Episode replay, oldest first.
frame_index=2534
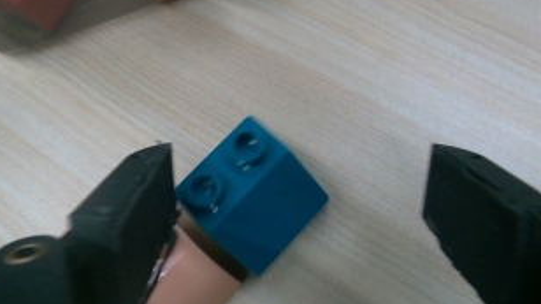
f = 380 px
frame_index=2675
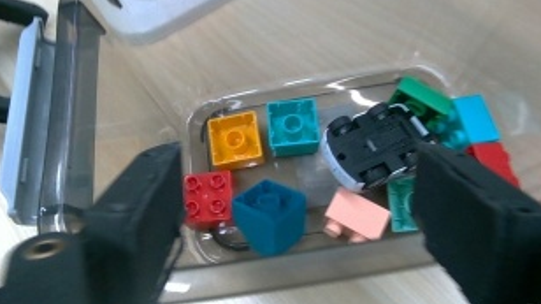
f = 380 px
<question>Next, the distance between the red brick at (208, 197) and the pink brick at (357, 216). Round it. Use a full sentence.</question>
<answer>The estimated distance from the pink brick at (357, 216) to the red brick at (208, 197) is 9 cm.</answer>
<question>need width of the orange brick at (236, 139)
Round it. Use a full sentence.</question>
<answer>Width-wise, the orange brick at (236, 139) comes in at 4 cm.</answer>
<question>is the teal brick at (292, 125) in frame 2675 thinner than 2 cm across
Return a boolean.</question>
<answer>False</answer>
